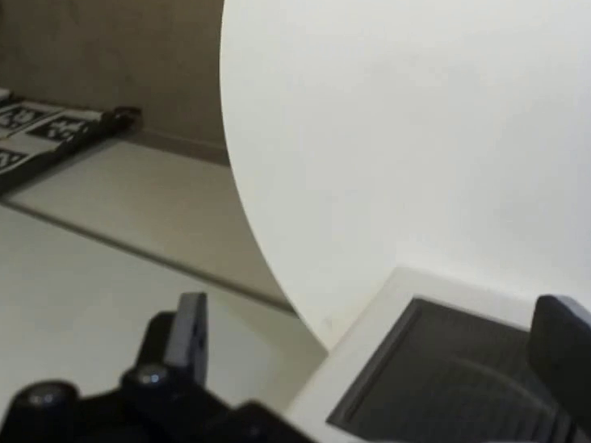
Which one is more distant from the lens: point 557,307 or point 219,442?
A. point 219,442
B. point 557,307

B

Which of point 580,336 and point 95,411 is at the front, depth-wise?
A. point 580,336
B. point 95,411

B

Depth of point 195,440 from the viewer?
A. 0.092 metres
B. 0.171 metres
C. 0.319 metres
D. 0.596 metres

A

depth from camera for point 144,415
A. 0.025 metres
B. 0.050 metres
C. 0.103 metres
D. 0.212 metres

C

I'd like to know the distance between point 195,440 and point 203,407. (Unit: metres)

0.013 metres

From the camera, how far is point 203,407?
A. 0.032 metres
B. 0.188 metres
C. 0.104 metres
D. 0.058 metres

C

